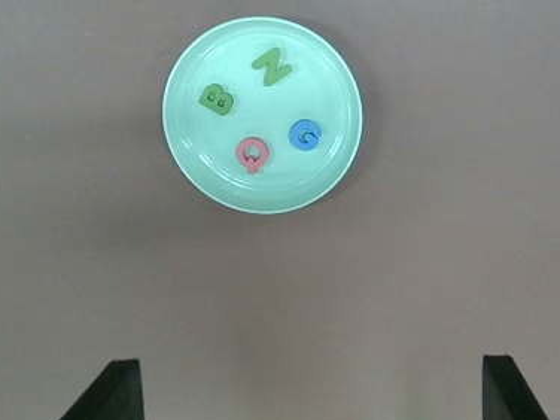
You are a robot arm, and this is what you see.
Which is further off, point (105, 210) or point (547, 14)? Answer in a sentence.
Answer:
Point (105, 210) lies farther out.
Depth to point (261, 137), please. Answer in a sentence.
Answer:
The depth is 59.9 cm.
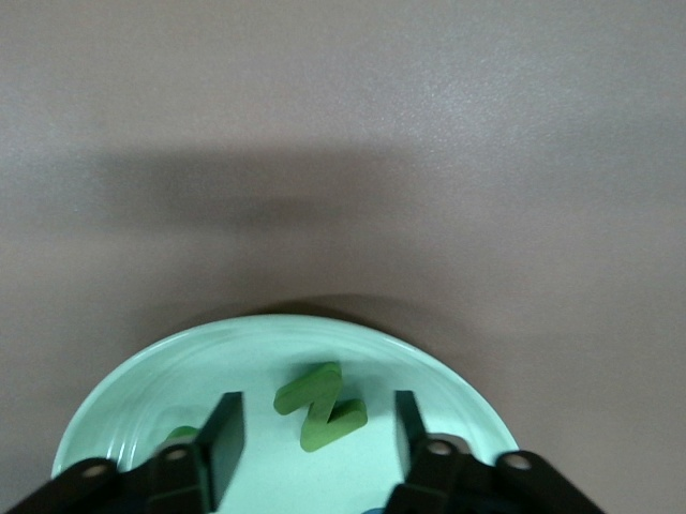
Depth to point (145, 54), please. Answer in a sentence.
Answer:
The depth is 14.7 cm.
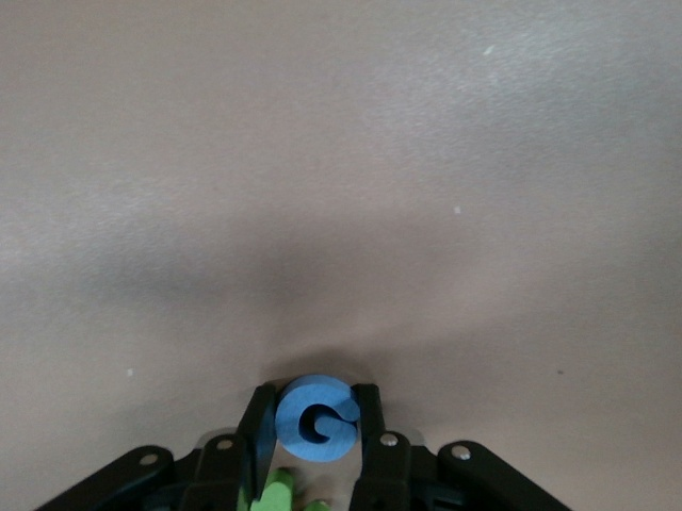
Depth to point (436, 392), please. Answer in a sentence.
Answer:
The depth is 15.5 cm.
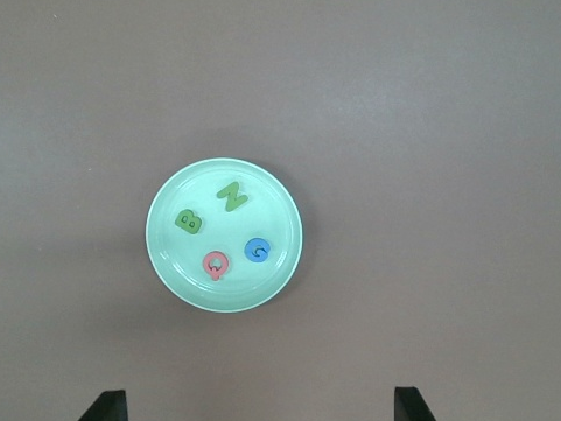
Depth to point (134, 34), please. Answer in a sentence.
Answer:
The depth is 57.1 cm.
